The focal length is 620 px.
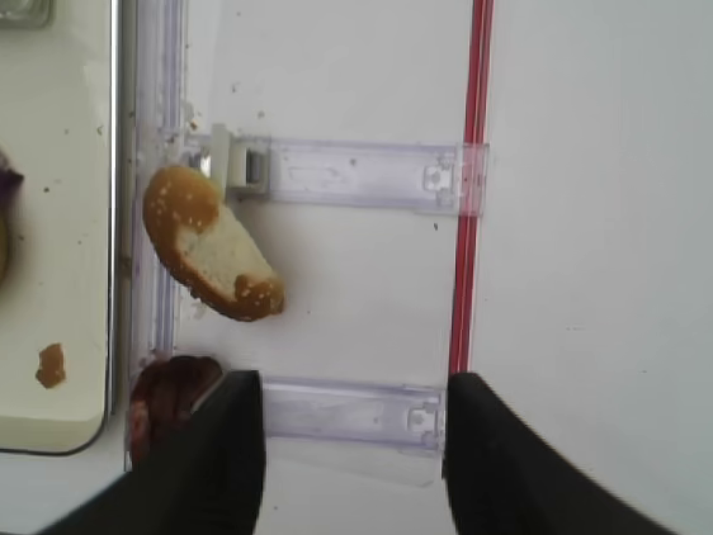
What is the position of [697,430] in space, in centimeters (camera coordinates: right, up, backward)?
(18.1, -8.6, -33.4)

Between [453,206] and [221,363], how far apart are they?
0.155 m

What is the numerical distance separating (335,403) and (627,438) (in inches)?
6.21

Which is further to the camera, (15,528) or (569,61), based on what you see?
(15,528)

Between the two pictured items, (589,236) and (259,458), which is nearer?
(259,458)

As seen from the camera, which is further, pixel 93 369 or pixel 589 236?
pixel 93 369

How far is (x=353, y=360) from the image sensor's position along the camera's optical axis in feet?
1.126

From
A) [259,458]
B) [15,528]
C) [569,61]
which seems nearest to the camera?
[259,458]

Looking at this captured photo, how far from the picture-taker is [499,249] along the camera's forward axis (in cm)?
33.2

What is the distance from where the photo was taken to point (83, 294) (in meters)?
0.348

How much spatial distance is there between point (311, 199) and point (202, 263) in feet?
0.257

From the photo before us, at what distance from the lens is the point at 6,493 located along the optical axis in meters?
0.364

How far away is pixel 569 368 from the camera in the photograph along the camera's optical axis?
1.102ft

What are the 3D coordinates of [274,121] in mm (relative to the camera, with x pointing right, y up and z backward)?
(-44, 79, -332)

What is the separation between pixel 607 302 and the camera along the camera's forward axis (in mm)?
331

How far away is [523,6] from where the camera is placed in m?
0.318

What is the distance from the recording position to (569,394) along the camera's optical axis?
337 mm

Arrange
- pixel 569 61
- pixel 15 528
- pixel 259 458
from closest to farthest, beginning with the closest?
1. pixel 259 458
2. pixel 569 61
3. pixel 15 528

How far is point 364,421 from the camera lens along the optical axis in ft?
1.136

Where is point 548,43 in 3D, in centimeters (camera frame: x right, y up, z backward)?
(9.9, 11.6, -31.9)

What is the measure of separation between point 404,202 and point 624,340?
0.138m

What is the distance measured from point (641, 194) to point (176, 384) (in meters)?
0.254

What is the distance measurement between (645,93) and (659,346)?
133 millimetres
